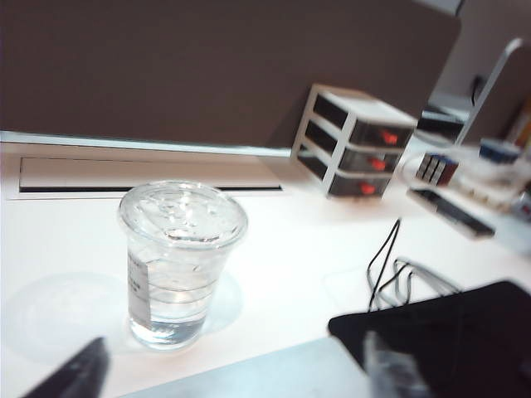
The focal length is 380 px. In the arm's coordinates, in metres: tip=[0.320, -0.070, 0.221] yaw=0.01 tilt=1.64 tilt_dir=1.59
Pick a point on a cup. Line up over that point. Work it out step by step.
Cup: pixel (182, 261)
Where the gripper would land: below the image
Error right in the image ~ -0.036 m
Error up in the image ~ 0.145 m
Image right, in the arm's axes = (cos(yaw), sin(yaw)) = (cos(0.01), sin(0.01)) = (1.000, 0.010)
Image up, in the arm's axes = (-sin(yaw), cos(yaw)) = (-0.010, 1.000)
Move = error right * image right + error up * image up = -0.036 * (1.000, 0.010) + 0.145 * (-0.010, 1.000) = (-0.037, 0.145) m
Target = tip + move = (0.320, -0.070) + (-0.037, 0.145) = (0.283, 0.075) m
Distance to move = sqrt((-0.037)**2 + 0.145**2) = 0.150 m
Lined up before the move (within 0.02 m)? 0.150 >= 0.02, so no
